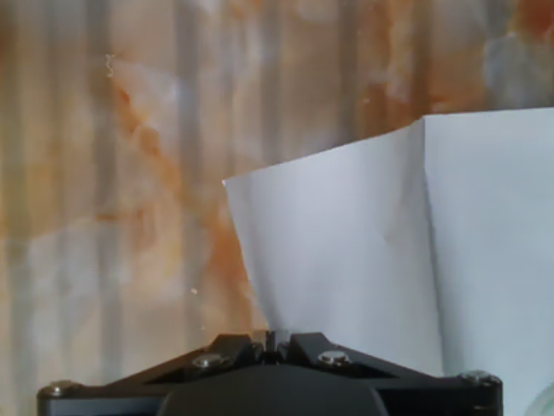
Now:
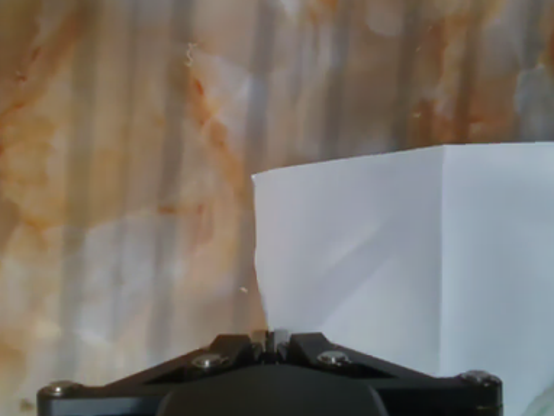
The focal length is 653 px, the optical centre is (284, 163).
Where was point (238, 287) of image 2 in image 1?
[188, 289]
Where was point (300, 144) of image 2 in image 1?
[239, 142]
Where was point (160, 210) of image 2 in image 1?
[98, 218]
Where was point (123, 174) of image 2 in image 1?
[57, 187]
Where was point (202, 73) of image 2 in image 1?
[125, 82]
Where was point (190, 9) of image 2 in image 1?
[106, 21]
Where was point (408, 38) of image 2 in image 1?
[346, 21]
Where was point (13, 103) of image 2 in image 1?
out of view
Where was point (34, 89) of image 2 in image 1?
out of view
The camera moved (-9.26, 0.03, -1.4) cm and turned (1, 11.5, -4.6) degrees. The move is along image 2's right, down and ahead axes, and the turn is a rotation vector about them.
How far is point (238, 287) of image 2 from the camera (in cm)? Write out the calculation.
Same point in image 1: (188, 289)
Lens distortion: small
Corrected for the turn = (188, 289) rotated by (-1, -11.5, 4.6) degrees = (36, 294)
Shift in x = 36 − 238 = -202 px
Pixels from centre = 36 − 284 = -248 px
Depth = (focal length × move right − pixels from centre × move ahead) ÷ shift = (653 × (-9.26) − (-248) × (-1.4)) ÷ (-202) = (-6046.78 − 347.2) ÷ (-202) = -6393.98 ÷ (-202) = 31.7 cm
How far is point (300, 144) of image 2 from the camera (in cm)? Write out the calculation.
Same point in image 1: (239, 142)
Lens distortion: small
Corrected for the turn = (239, 142) rotated by (-1, -11.5, 4.6) degrees = (105, 144)
Shift in x = 105 − 300 = -195 px
Pixels from centre = 105 − 284 = -179 px
Depth = (focal length × move right − pixels from centre × move ahead) ÷ shift = (653 × (-9.26) − (-179) × (-1.4)) ÷ (-195) = (-6046.78 − 250.6) ÷ (-195) = -6297.38 ÷ (-195) = 32.3 cm
